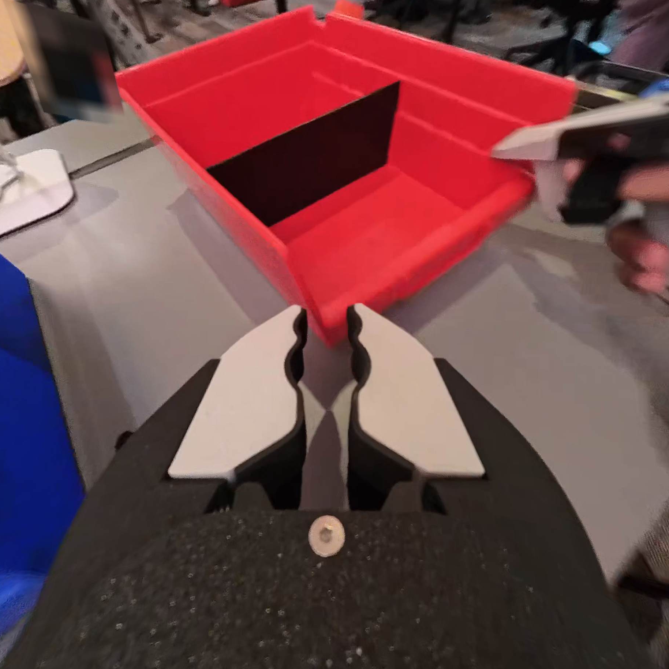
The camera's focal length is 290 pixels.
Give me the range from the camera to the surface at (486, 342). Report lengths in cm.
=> 21 centimeters
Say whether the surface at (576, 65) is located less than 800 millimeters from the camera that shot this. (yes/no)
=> no
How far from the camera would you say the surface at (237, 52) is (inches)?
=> 11 inches
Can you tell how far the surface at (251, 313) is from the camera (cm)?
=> 24 centimeters
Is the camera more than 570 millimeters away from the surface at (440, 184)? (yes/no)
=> no
